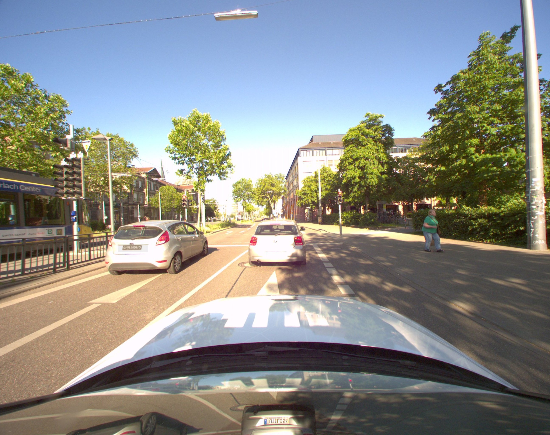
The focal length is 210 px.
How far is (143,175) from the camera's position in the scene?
6567 centimetres

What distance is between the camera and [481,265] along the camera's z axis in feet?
17.9

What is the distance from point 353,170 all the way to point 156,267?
2028 cm

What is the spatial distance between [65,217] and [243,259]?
30.2 feet

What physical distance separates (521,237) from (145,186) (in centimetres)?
7869

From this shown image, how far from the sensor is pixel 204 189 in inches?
828

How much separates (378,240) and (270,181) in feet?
229

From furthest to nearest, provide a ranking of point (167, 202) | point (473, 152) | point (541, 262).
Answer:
point (167, 202), point (473, 152), point (541, 262)

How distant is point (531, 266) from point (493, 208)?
8.01 metres

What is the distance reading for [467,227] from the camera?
10.2 meters

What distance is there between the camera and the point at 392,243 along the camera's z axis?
32.3ft

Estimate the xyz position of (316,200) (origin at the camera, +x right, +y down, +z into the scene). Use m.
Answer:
(6.75, -2.80, 36.52)

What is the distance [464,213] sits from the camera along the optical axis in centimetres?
1004

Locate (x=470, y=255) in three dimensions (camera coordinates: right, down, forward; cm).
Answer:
(621, 125, 667)

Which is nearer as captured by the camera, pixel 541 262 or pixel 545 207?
pixel 541 262

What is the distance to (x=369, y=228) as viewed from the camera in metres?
19.1

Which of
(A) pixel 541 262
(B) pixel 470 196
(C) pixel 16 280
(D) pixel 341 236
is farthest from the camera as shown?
(D) pixel 341 236

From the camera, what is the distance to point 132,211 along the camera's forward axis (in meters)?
59.7

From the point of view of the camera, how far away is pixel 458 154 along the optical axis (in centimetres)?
991

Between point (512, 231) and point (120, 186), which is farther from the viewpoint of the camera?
point (120, 186)

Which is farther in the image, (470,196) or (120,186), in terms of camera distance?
(120,186)

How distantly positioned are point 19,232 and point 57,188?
7.90 feet

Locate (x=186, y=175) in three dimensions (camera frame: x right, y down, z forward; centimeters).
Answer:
(-919, -402, 2053)
